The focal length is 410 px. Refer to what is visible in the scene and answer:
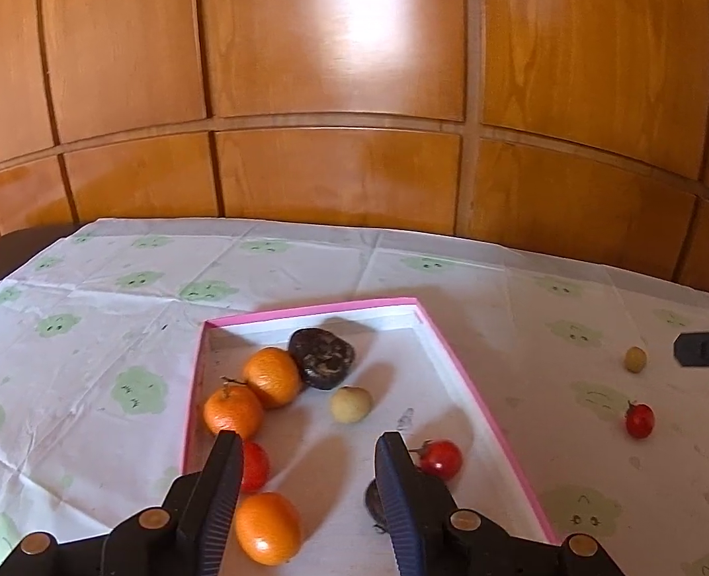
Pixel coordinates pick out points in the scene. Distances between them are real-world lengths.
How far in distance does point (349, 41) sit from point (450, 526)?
1.847 feet

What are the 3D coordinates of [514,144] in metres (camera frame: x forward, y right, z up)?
(0.507, 0.224, 0.201)

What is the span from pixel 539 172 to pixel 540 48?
177 millimetres

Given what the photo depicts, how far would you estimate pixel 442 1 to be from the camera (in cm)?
42.8

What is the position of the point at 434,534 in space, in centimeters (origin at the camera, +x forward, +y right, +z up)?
(7.0, 1.8, -4.9)

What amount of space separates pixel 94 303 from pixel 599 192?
2.258ft

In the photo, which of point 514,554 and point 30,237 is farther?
point 30,237

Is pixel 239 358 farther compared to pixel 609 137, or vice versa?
pixel 609 137

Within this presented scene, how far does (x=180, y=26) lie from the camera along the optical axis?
0.497m

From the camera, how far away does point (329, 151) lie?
56.9 centimetres

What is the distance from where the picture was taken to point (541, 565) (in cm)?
6.2

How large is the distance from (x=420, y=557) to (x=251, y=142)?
61.0 cm

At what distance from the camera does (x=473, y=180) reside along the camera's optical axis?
0.548 meters

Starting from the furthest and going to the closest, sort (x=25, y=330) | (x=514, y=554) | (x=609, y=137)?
(x=609, y=137) → (x=25, y=330) → (x=514, y=554)

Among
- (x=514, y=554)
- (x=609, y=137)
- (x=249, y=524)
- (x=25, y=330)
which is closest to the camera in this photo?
(x=514, y=554)

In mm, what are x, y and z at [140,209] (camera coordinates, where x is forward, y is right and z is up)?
(679, -395, 158)

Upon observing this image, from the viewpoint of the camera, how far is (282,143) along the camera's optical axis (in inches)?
22.64

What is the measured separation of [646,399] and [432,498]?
34.5 cm

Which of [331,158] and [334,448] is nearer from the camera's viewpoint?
[334,448]

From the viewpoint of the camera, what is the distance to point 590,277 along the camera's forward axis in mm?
494

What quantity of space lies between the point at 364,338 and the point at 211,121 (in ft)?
1.466

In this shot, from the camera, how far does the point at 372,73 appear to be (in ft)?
1.638

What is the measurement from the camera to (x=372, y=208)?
23.61 inches
